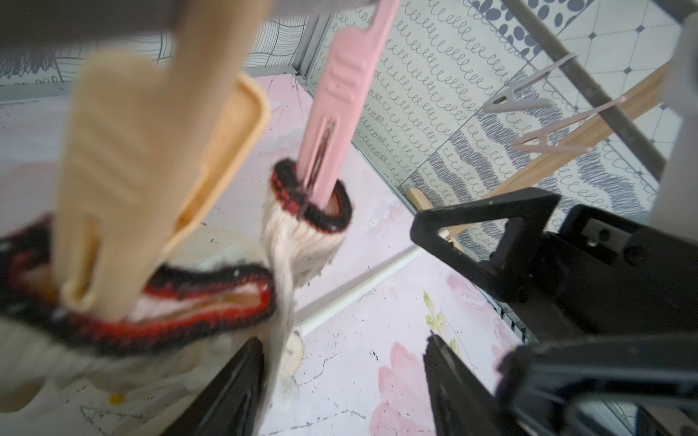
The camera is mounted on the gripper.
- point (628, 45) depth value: 29.4 centimeters
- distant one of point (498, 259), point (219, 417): Point (498, 259)
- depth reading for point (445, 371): 7.9 centimeters
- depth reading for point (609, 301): 11.0 centimeters
